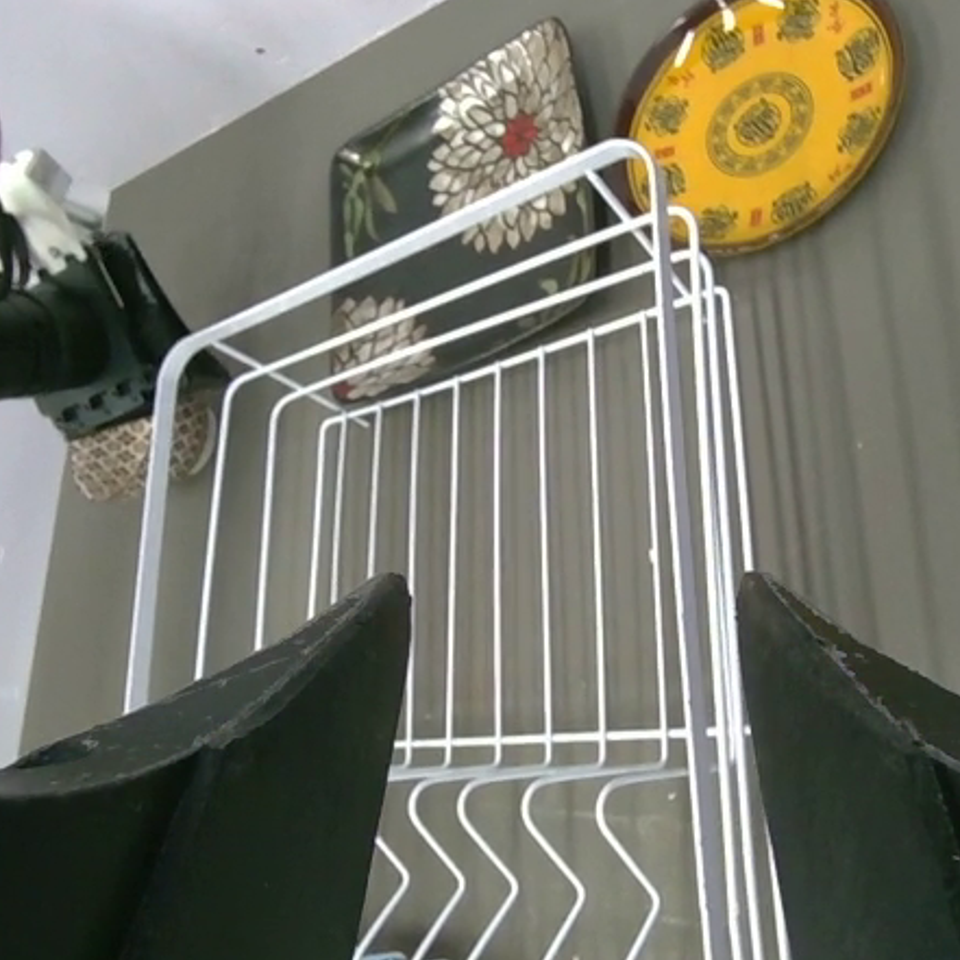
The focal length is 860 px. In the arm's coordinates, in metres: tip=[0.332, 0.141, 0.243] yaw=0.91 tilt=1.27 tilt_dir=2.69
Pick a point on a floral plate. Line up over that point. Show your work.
Floral plate: at (503, 120)
Going straight down, the gripper lands at: (903, 685)
Offset right in the picture ~ -0.195 m
Offset up in the picture ~ 0.346 m
Picture right, in the arm's axes = (cos(yaw), sin(yaw)) = (cos(0.91), sin(0.91)) = (0.614, 0.790)
Picture up, in the arm's axes = (-sin(yaw), cos(yaw)) = (-0.790, 0.614)
Move = offset right * picture right + offset up * picture up = -0.195 * (0.614, 0.790) + 0.346 * (-0.790, 0.614) = (-0.393, 0.058) m
New position = tip + move = (0.332, 0.141) + (-0.393, 0.058) = (-0.061, 0.199) m
Length of the move = sqrt((-0.393)**2 + 0.058**2) = 0.397 m
Lined up before the move (within 0.02 m)? 0.397 >= 0.02, so no
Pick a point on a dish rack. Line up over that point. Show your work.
Dish rack: at (554, 495)
Going straight down, the gripper lands at: (903, 685)
Offset right in the picture ~ -0.163 m
Offset up in the picture ~ 0.102 m
Picture right, in the arm's axes = (cos(yaw), sin(yaw)) = (cos(0.91), sin(0.91)) = (0.614, 0.790)
Picture up, in the arm's axes = (-sin(yaw), cos(yaw)) = (-0.790, 0.614)
Move = offset right * picture right + offset up * picture up = -0.163 * (0.614, 0.790) + 0.102 * (-0.790, 0.614) = (-0.181, -0.066) m
New position = tip + move = (0.332, 0.141) + (-0.181, -0.066) = (0.151, 0.075) m
Length of the move = sqrt((-0.181)**2 + (-0.066)**2) = 0.193 m
Lined up before the move (within 0.02 m)? 0.193 >= 0.02, so no
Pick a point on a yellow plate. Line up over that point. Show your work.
Yellow plate: at (760, 103)
Going straight down, the gripper lands at: (903, 685)
Offset right in the picture ~ -0.033 m
Offset up in the picture ~ 0.281 m
Picture right, in the arm's axes = (cos(yaw), sin(yaw)) = (cos(0.91), sin(0.91)) = (0.614, 0.790)
Picture up, in the arm's axes = (-sin(yaw), cos(yaw)) = (-0.790, 0.614)
Move = offset right * picture right + offset up * picture up = -0.033 * (0.614, 0.790) + 0.281 * (-0.790, 0.614) = (-0.242, 0.146) m
New position = tip + move = (0.332, 0.141) + (-0.242, 0.146) = (0.090, 0.287) m
Length of the move = sqrt((-0.242)**2 + 0.146**2) = 0.283 m
Lined up before the move (within 0.02 m)? 0.283 >= 0.02, so no
